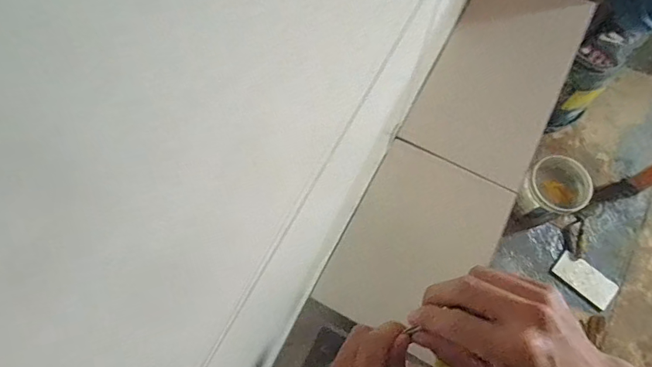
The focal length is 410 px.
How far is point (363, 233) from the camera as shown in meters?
0.456

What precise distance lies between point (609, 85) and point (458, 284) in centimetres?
171.0

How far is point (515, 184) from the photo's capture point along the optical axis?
0.454m

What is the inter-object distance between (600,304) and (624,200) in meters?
0.387

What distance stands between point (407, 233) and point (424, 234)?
1.7cm

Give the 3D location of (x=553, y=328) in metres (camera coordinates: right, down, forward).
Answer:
(0.145, 0.092, 0.263)

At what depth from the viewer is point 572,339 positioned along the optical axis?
0.270 m

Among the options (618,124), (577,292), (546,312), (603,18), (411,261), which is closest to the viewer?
(546,312)

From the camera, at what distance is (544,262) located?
53.07 inches

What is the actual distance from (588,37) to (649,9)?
15.2 centimetres

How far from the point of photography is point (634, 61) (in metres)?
1.613

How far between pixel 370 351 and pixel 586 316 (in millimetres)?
1294

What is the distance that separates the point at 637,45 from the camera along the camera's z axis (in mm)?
1206

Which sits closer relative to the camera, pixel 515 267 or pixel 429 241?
pixel 429 241

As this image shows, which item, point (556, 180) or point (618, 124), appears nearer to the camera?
point (556, 180)

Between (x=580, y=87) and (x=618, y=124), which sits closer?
(x=580, y=87)

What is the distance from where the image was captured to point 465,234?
1.418 feet

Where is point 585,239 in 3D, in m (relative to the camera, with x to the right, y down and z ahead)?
(0.864, 0.186, 1.372)

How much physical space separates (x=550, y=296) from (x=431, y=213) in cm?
17.3

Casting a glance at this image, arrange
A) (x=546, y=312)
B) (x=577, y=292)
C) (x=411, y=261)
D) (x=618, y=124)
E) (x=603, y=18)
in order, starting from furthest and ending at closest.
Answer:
(x=618, y=124), (x=577, y=292), (x=603, y=18), (x=411, y=261), (x=546, y=312)

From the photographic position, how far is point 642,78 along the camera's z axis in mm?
1590

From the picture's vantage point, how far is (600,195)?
1423 mm

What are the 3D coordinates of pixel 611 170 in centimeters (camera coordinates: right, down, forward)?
(100.9, -4.6, 145.3)
